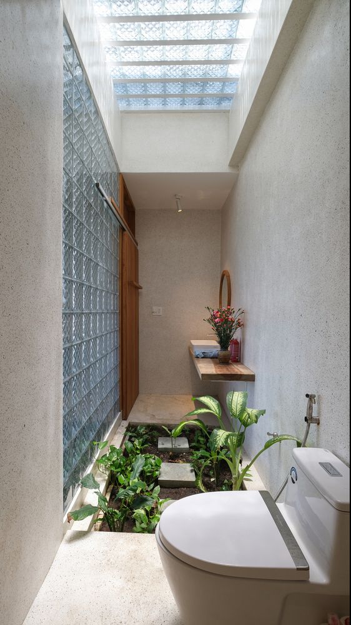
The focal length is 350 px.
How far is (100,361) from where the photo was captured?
2.29 meters

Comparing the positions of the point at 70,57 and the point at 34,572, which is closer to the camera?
the point at 34,572

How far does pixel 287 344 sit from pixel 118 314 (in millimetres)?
1689

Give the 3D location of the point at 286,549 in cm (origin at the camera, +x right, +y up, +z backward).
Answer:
(30, -64, -95)

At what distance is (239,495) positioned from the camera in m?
1.20

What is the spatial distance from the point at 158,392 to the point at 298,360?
2.78 metres

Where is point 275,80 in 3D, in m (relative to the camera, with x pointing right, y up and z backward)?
(0.52, 1.19, -1.81)

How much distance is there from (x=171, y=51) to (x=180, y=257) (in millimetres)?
2076

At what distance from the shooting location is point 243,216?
271 centimetres

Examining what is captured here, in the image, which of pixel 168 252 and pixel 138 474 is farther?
pixel 168 252

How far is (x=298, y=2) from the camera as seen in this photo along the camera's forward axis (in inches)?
52.9

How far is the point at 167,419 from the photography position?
312 centimetres

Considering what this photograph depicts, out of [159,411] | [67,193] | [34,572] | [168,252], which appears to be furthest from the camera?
[168,252]

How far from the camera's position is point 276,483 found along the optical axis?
171 centimetres

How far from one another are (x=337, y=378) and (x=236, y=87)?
2.41m

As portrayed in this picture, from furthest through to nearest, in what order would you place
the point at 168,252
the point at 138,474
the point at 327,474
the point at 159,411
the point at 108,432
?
1. the point at 168,252
2. the point at 159,411
3. the point at 108,432
4. the point at 138,474
5. the point at 327,474

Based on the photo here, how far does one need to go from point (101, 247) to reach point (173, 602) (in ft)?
6.04

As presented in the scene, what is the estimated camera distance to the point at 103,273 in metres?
2.35

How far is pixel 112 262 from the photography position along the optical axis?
2662 mm

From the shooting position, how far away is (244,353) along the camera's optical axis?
262cm

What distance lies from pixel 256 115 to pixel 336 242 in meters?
1.44

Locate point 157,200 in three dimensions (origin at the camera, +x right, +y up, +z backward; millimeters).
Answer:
(-190, 1199, -3766)

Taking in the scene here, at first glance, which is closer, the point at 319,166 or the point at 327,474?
the point at 327,474
